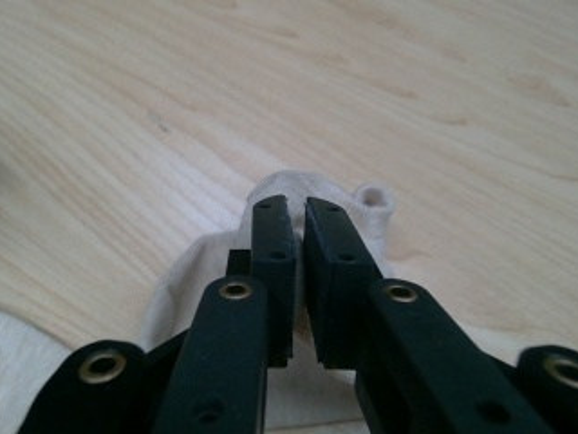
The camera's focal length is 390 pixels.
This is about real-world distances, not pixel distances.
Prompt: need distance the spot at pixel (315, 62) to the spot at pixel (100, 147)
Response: about 13.6 cm

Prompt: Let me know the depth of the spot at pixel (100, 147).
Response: about 18.4 cm

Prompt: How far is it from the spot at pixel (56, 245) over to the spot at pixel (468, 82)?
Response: about 24.8 cm

